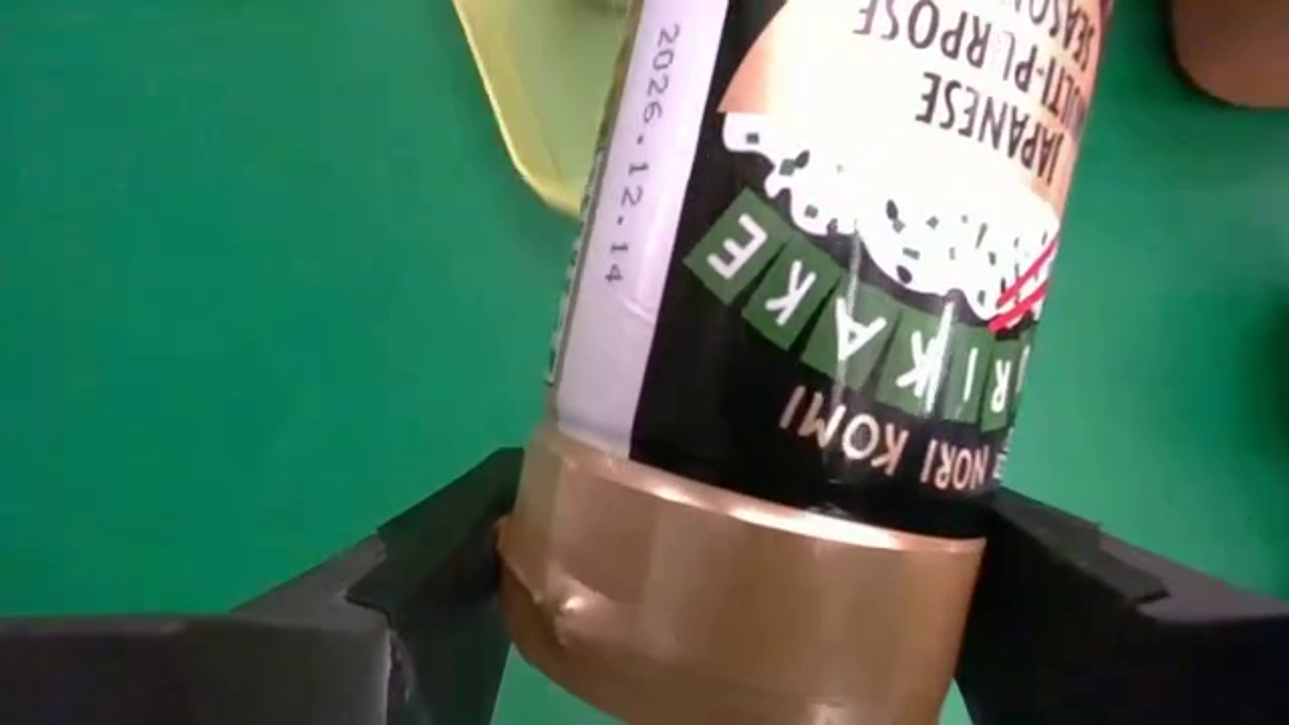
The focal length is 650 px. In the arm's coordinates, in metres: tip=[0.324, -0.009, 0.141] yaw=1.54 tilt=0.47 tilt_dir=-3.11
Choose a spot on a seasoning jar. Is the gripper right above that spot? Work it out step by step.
Seasoning jar: pixel (846, 240)
Where the gripper would land: (717, 476)
Error right in the picture ≈ 0.009 m
Error up in the picture ≈ 0.025 m
Picture right, in the arm's axes = (cos(yaw), sin(yaw)) = (cos(1.54), sin(1.54)) = (0.031, 1.000)
Picture up, in the arm's axes = (-sin(yaw), cos(yaw)) = (-1.000, 0.031)
Move = error right * picture right + error up * picture up = 0.009 * (0.031, 1.000) + 0.025 * (-1.000, 0.031) = (-0.025, 0.010) m
Goal = tip + move = (0.324, -0.009) + (-0.025, 0.010) = (0.299, 0.001) m
Distance to move = sqrt((-0.025)^2 + 0.010^2) = 0.027 m
Lined up (within 0.02 m)? 0.027 >= 0.02, so no
